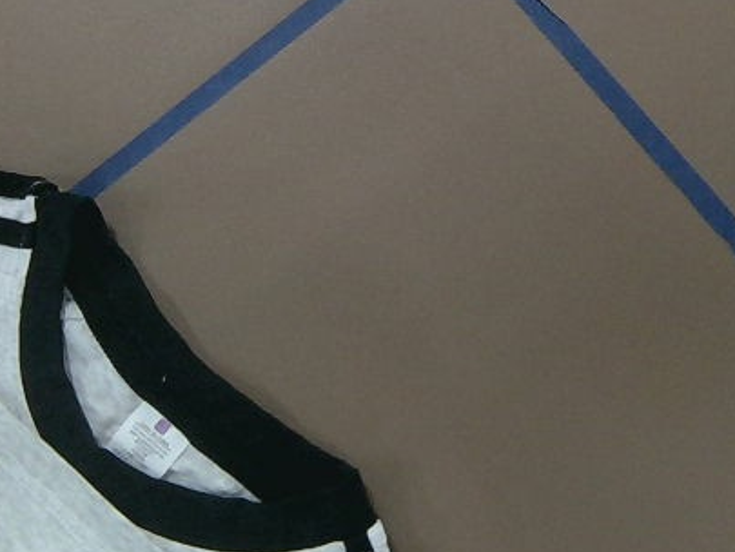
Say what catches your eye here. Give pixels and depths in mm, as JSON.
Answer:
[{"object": "collar", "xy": [171, 414], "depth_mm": 343}]

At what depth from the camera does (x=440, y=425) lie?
33.5 centimetres

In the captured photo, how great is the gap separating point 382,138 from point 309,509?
15.0 cm

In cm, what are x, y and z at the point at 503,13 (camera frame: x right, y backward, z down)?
(5.7, -34.5, -10.9)

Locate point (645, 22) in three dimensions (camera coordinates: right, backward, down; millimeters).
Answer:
(113, -340, -103)

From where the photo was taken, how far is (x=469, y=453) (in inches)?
13.12

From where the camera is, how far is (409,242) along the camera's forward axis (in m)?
0.341

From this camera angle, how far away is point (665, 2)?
340 millimetres

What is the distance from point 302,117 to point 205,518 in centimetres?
16.7

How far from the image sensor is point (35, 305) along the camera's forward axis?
35.0cm

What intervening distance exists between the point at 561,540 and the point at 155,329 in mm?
179

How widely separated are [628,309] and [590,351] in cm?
2.2

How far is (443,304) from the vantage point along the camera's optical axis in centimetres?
33.8

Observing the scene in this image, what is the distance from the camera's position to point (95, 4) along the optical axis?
1.174 feet

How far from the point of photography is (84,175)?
0.353m
